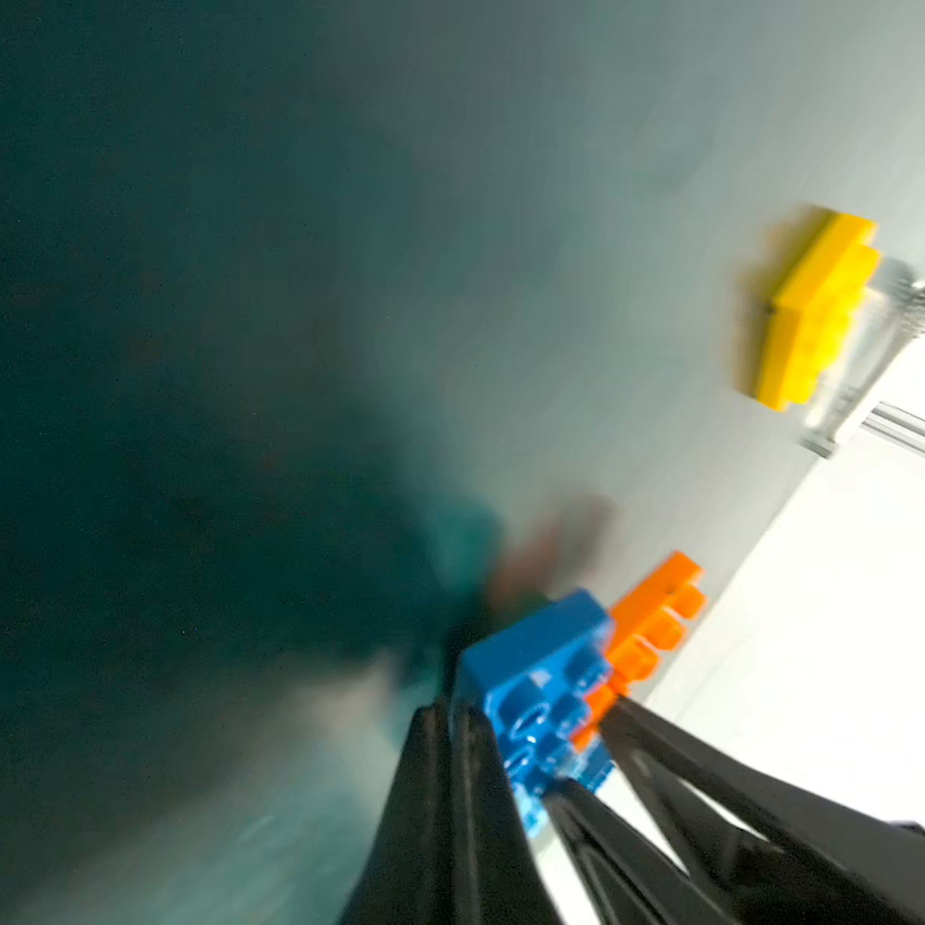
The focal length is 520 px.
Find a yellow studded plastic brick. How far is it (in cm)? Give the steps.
Position in the image: (818, 297)
Edges: (772, 407), (851, 216)
Span in pixels = sqrt((851 - 772)^2 + (407 - 216)^2) = 207 px
Physical span: about 6.2 cm
Distance from the camera = focal length * physical span / span in pixels = 520 * 6.2 / 207 = 15.6 cm
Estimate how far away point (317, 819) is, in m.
0.101
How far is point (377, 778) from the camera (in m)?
0.113
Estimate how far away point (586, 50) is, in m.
0.053
